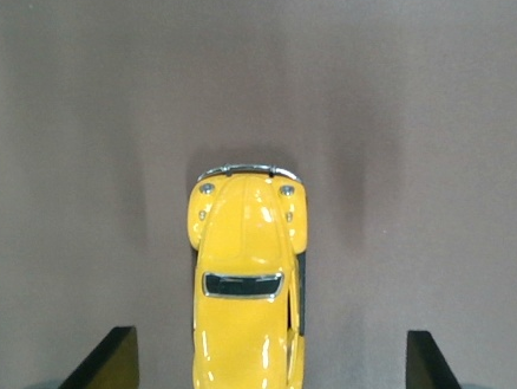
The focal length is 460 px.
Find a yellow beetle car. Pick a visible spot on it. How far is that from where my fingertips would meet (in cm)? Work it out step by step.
Where the fingertips would meet: at (276, 339), depth ≈ 16.4 cm
Yellow beetle car: at (247, 209), depth ≈ 17.0 cm
Forward = object depth - fingertip depth = 17.0 - 16.4 = 0.6 cm
Right of the fingertips ≈ -1.1 cm
Down from the fingertips ≈ -4.6 cm
Straight-line distance = sqrt(forward^2 + right^2 + down^2) = sqrt(0.6^2 + (-1.1)^2 + (-4.6)^2) = 4.8 cm
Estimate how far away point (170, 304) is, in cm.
19.7
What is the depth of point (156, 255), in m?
0.19
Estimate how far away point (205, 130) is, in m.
0.19
